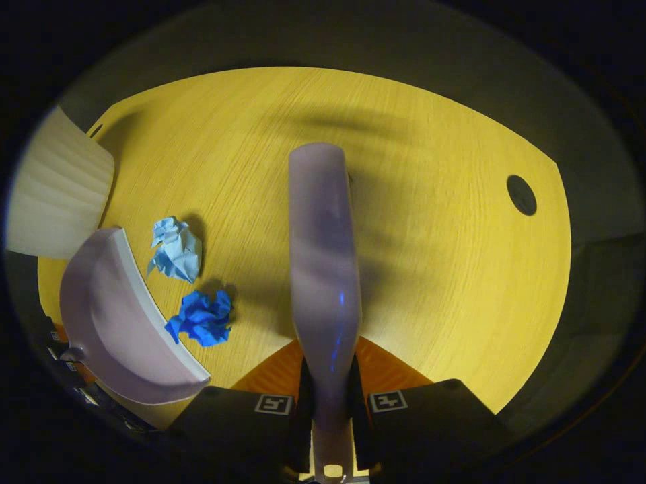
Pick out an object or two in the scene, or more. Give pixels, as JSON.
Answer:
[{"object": "broom", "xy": [321, 249]}, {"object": "dark blue wad", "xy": [201, 318]}]

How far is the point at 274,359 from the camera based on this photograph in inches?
3.94

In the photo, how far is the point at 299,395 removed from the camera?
0.070 metres

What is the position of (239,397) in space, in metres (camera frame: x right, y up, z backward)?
(-0.033, -0.070, -0.059)

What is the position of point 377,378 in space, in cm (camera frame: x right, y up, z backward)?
(2.6, -7.3, -8.0)

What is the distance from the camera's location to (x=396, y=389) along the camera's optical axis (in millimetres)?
69

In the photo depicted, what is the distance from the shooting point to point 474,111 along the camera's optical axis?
0.197 m

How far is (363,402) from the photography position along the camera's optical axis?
0.206 ft

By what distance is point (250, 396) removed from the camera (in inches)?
2.38

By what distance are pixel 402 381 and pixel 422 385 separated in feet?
0.034

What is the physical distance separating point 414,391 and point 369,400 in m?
0.019

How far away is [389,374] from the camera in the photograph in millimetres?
82

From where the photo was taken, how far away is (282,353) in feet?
0.349
